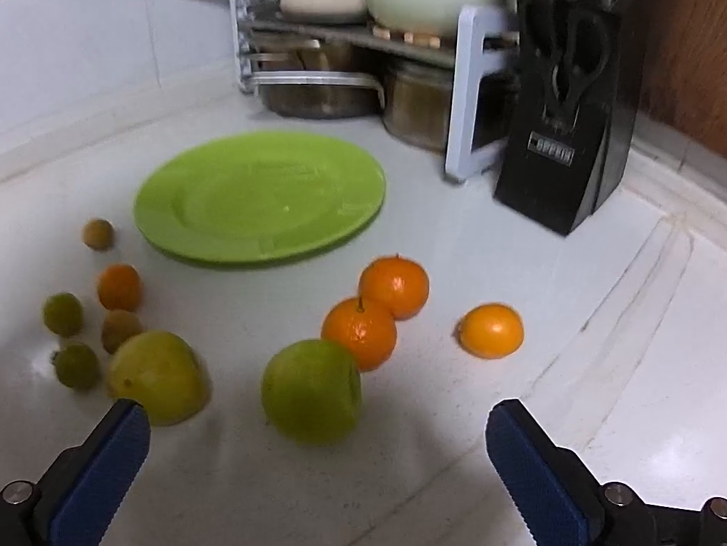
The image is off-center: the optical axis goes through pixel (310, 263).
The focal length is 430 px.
What is the position of the green apple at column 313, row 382 expressed in the camera frame? Axes: x right, y down, z forward. Answer in mm.
-2, 46, 182
